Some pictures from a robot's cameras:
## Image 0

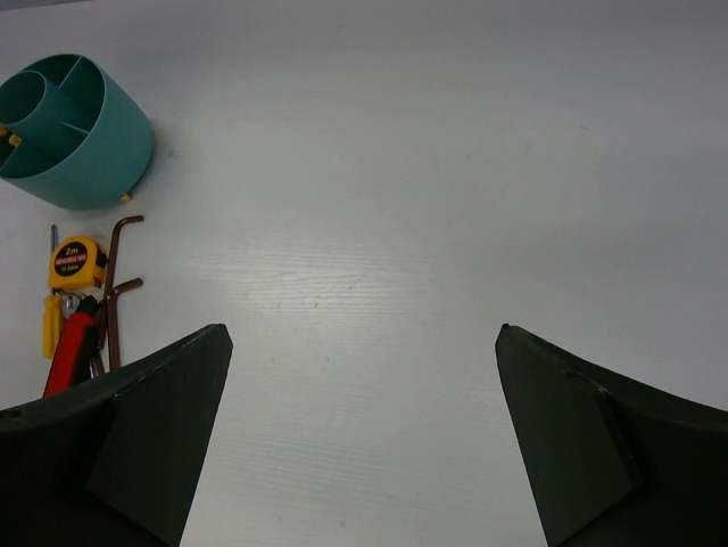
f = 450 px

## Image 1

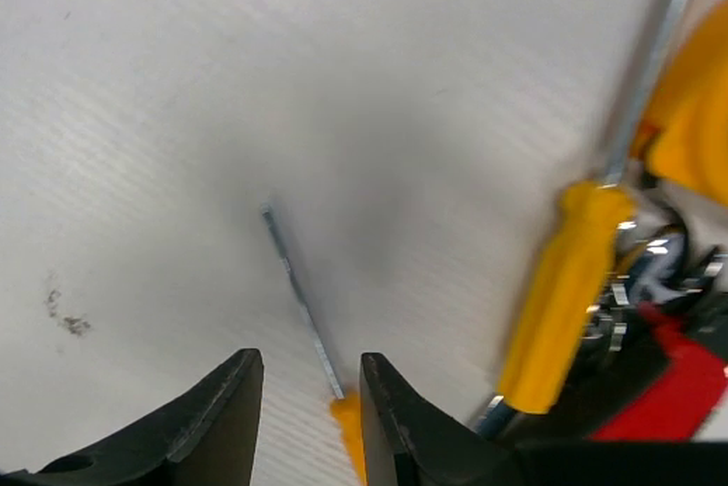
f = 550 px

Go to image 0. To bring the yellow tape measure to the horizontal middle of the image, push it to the right.
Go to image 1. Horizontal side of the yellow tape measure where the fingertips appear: left
